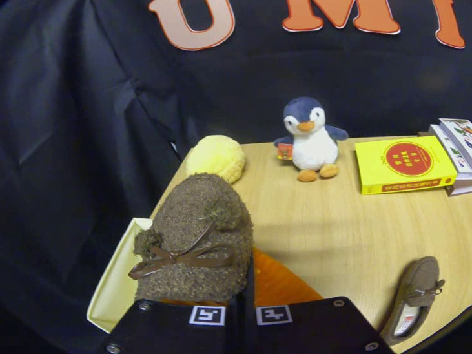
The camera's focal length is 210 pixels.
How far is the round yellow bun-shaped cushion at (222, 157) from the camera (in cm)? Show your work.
True size ≈ 14.6 cm
Edge pixels: (190, 151), (244, 162)
Apparent size = √((244 − 190)² + (162 − 151)²) = 55 px
Distance from the camera = focal length × true size ÷ apparent size = 210 × 14.6 ÷ 55 = 55.7 cm
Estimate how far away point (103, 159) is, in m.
0.78
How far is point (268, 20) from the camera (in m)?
0.50
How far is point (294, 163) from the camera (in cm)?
54.9
